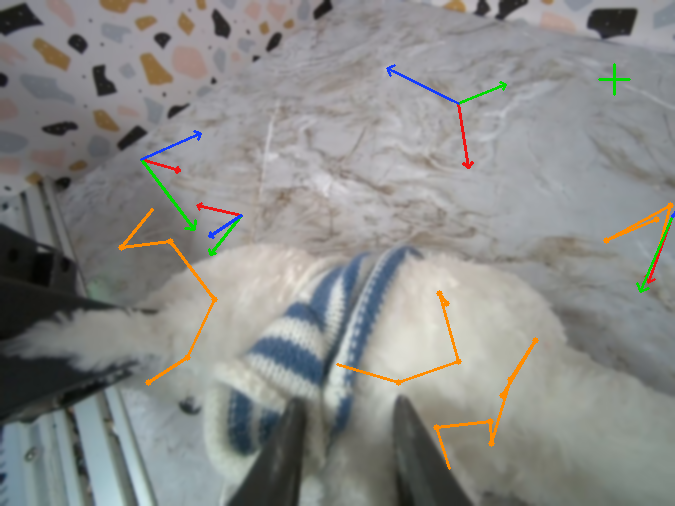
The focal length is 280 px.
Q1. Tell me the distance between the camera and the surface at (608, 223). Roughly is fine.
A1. About 25 cm from the camera.

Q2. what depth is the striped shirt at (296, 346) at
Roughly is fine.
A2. It's 9 cm away.

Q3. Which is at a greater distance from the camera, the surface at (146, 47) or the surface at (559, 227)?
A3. The surface at (146, 47) is farther.

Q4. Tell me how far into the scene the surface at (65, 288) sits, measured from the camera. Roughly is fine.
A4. Depth: 16 cm.

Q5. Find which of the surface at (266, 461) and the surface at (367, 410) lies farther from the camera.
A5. The farther one is the surface at (367, 410).

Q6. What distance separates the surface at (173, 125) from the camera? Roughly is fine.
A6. Somewhere near 51 cm.

